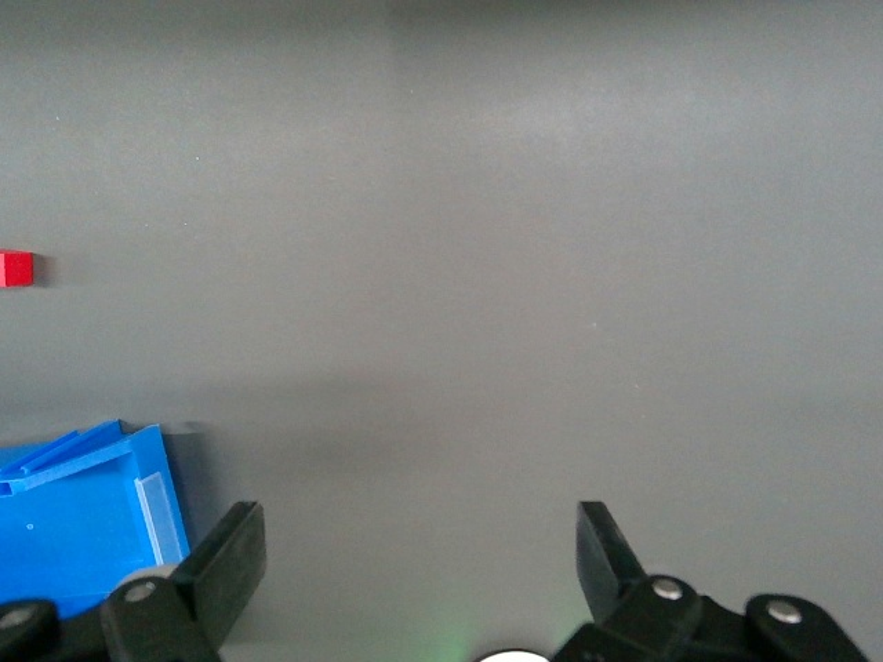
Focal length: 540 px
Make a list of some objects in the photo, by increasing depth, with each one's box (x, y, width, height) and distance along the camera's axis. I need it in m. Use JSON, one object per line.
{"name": "red cube", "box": [0, 248, 33, 40], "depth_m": 0.564}
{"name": "blue plastic bin", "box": [0, 421, 189, 197], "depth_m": 0.628}

